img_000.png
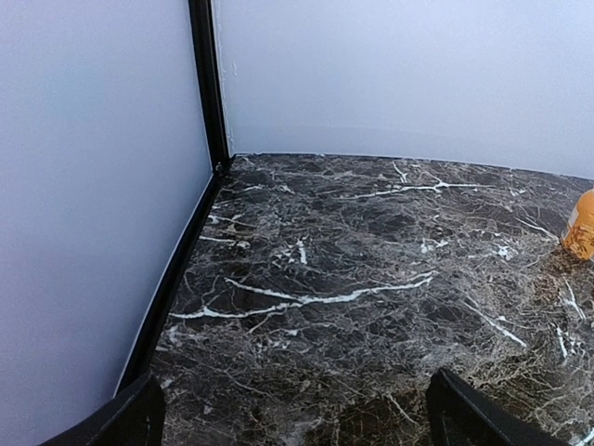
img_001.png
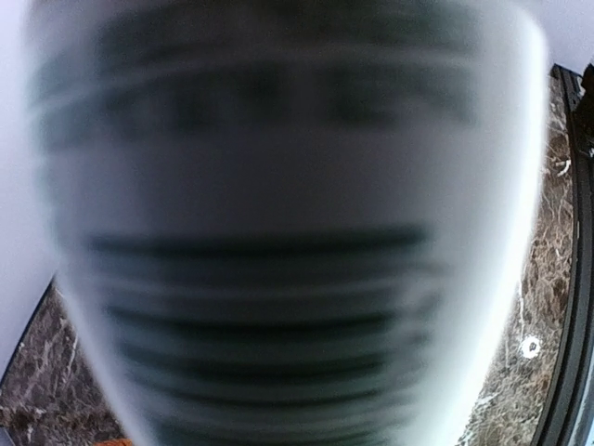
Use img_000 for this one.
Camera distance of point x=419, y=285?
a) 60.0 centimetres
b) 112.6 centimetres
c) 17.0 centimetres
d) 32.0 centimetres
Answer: d) 32.0 centimetres
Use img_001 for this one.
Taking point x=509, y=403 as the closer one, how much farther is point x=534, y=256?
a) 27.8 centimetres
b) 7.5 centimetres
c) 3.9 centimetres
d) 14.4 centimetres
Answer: b) 7.5 centimetres
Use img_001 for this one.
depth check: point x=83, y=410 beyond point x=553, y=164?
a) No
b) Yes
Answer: a) No
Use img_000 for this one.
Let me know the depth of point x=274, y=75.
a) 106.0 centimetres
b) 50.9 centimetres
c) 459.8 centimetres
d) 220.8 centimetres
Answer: b) 50.9 centimetres
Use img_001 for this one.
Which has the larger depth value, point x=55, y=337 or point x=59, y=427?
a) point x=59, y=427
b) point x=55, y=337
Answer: b) point x=55, y=337
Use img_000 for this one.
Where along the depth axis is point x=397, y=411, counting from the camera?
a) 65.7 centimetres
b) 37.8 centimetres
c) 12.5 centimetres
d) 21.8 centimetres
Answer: d) 21.8 centimetres
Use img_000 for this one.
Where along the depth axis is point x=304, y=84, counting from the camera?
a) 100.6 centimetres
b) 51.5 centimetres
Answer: b) 51.5 centimetres
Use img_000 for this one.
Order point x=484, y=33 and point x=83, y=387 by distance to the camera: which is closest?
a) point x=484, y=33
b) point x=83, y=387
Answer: b) point x=83, y=387
